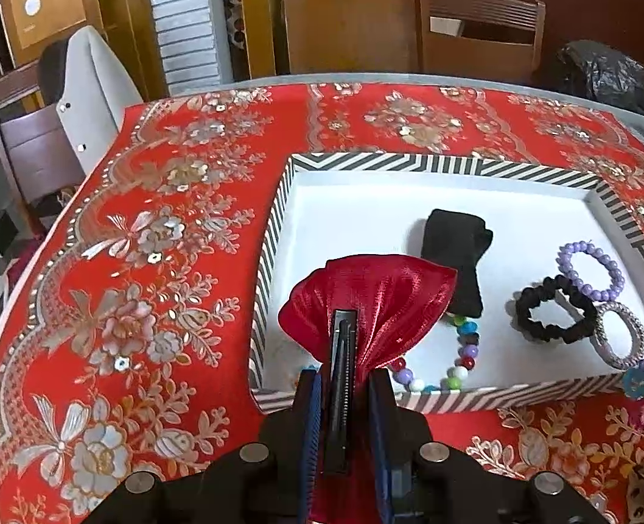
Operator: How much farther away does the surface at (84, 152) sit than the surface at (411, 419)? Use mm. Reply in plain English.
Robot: Seen from the camera, the surface at (84, 152) lies further off than the surface at (411, 419) by about 720 millimeters.
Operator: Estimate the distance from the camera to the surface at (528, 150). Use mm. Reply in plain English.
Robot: From where the picture was taken, the surface at (528, 150) is about 417 millimeters away.
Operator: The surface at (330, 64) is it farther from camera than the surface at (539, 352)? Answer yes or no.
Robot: Yes.
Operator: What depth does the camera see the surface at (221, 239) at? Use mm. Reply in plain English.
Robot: The surface at (221, 239) sits 320 millimeters from the camera.
